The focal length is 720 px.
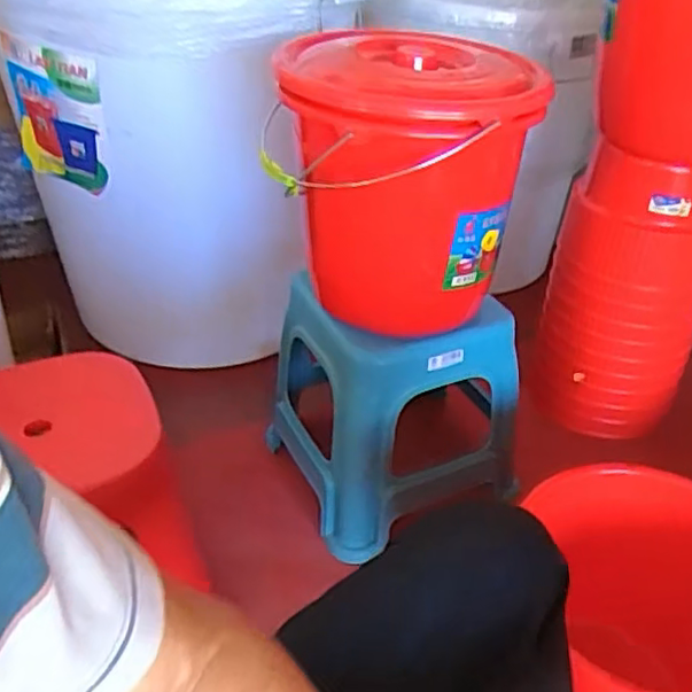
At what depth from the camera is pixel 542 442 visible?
54.09 inches

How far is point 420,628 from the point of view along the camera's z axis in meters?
0.449

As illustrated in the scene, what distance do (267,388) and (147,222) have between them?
0.365 m

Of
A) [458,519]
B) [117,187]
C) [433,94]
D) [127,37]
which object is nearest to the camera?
[458,519]

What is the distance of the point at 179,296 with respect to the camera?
1299mm

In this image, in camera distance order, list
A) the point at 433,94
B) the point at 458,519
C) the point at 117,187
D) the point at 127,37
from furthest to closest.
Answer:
1. the point at 117,187
2. the point at 127,37
3. the point at 433,94
4. the point at 458,519

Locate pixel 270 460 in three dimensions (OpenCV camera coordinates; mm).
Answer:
(-126, 198, 1257)

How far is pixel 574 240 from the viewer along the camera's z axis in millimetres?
1186

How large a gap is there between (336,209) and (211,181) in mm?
334

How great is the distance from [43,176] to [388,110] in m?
0.709

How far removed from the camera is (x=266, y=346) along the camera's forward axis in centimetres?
134.5

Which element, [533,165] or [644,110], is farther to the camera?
[533,165]

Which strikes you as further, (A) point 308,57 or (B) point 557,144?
(B) point 557,144

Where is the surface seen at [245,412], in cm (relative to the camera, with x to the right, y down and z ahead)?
(-17.8, 12.1, 133.3)

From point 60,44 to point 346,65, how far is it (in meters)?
0.431

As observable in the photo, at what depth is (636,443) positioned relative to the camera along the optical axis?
1397 millimetres

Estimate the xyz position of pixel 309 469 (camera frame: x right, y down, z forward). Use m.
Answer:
(-0.054, 0.195, 1.139)

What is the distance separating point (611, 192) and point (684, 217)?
0.389ft

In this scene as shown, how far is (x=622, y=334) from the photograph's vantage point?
116.6 centimetres

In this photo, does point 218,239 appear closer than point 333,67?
No

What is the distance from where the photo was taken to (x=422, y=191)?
80.6 cm

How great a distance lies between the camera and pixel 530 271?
1682mm

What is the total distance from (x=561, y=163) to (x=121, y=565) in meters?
1.391
